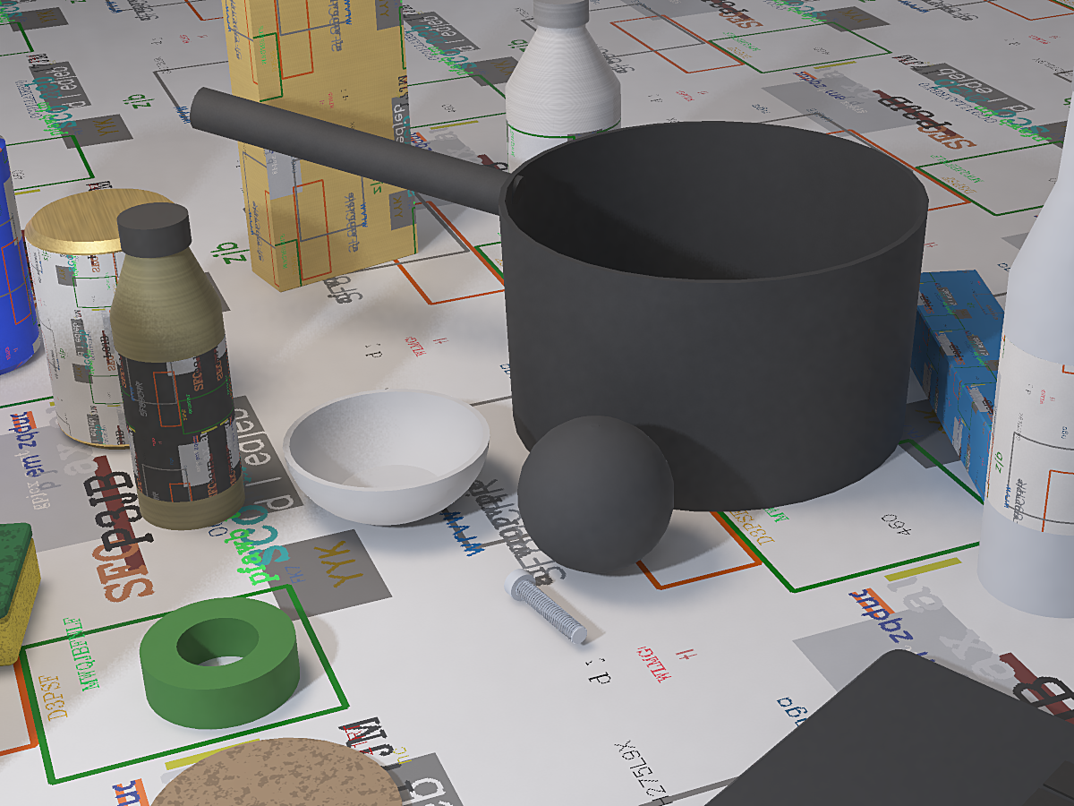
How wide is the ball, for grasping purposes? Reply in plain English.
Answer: Somewhere near 6.5 cm.
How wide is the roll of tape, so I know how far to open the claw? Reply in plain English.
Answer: Probably around 5.9 cm.
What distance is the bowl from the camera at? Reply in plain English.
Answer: I'd estimate 84.8 cm.
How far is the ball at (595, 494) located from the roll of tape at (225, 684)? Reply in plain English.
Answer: ~16.6 cm
